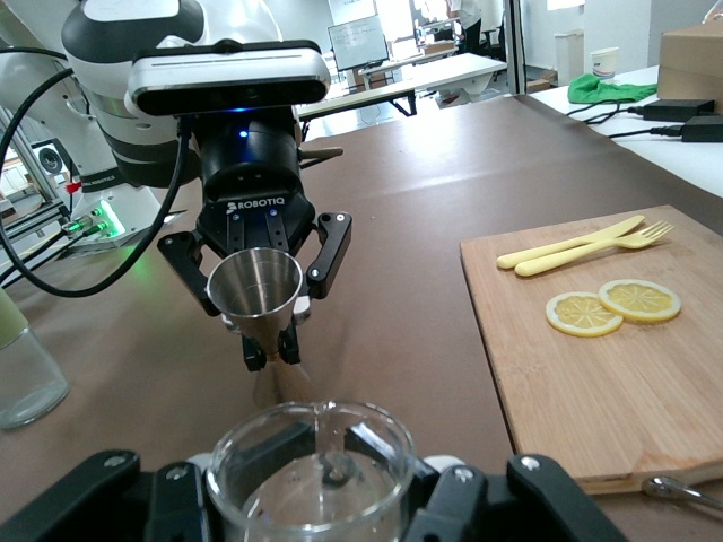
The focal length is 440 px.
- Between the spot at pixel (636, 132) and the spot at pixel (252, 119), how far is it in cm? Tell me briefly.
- approx 77.2 centimetres
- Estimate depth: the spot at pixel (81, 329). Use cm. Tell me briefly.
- The camera is 60.2 centimetres from the spot at pixel (81, 329).
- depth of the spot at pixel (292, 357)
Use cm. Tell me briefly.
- Around 27.7 centimetres.
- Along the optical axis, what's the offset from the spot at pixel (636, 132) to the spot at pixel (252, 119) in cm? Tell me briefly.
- Close to -49.9 centimetres.
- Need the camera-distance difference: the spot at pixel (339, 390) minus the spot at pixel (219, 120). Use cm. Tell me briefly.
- The gap is 8.8 centimetres.
